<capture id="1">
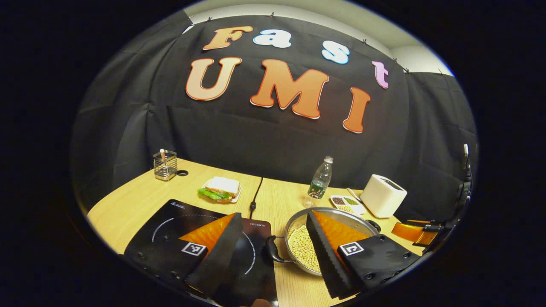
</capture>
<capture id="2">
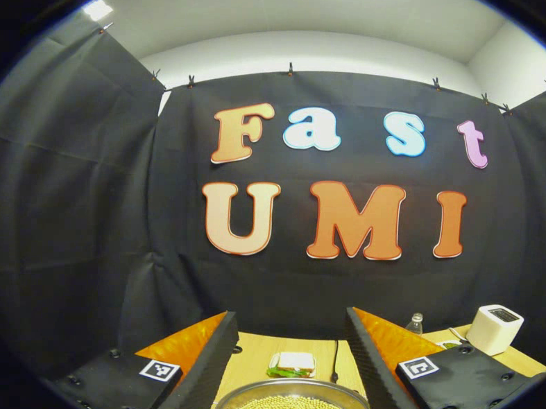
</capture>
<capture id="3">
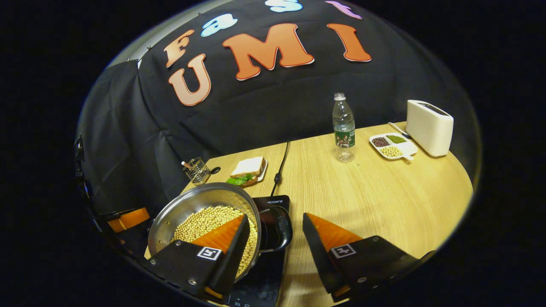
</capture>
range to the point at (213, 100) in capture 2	102.9 cm.
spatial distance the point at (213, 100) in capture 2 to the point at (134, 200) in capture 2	69.5 cm.
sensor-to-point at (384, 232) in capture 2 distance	73.5 cm.
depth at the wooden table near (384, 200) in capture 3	21.8 cm.
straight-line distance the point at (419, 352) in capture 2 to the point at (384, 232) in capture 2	75.3 cm.
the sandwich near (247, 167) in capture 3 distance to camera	45.0 cm.
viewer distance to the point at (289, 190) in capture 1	55.9 cm.
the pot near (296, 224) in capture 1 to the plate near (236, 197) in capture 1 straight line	21.7 cm.
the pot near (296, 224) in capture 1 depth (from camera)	32.1 cm.
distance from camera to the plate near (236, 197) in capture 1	42.1 cm.
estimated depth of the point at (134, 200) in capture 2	84.2 cm.
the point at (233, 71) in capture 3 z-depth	52.0 cm.
